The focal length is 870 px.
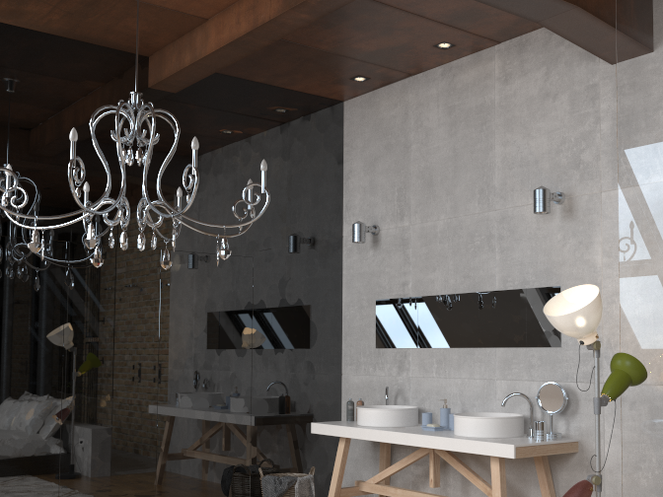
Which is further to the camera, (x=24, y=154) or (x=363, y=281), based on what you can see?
(x=363, y=281)

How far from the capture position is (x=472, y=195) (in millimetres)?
6013

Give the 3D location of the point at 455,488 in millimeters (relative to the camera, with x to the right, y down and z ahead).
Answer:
(851, 1654, 5905)

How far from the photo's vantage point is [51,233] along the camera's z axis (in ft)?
19.2

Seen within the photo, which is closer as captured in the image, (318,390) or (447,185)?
(447,185)

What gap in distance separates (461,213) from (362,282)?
3.95ft

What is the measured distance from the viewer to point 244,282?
6647 mm

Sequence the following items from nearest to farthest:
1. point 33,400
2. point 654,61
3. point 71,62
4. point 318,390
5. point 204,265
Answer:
point 654,61
point 33,400
point 71,62
point 204,265
point 318,390

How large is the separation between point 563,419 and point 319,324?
2396 mm

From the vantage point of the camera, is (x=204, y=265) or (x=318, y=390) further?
(x=318, y=390)

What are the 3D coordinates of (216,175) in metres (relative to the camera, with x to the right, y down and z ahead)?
(-0.85, -0.54, 6.60)

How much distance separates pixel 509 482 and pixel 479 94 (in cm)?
263

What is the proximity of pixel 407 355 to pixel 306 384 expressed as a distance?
928 mm

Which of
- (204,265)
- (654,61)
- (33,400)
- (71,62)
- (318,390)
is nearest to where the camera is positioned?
(654,61)

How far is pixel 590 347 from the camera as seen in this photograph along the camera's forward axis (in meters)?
3.82

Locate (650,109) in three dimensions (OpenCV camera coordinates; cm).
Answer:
(153, -67, 415)

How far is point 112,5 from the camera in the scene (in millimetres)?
5471

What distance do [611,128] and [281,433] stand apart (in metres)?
3.35

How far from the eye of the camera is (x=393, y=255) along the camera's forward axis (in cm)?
666

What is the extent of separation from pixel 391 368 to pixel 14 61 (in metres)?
3.33

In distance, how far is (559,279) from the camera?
5313 mm

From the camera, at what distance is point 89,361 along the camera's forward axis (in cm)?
591

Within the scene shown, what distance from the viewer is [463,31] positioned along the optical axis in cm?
571
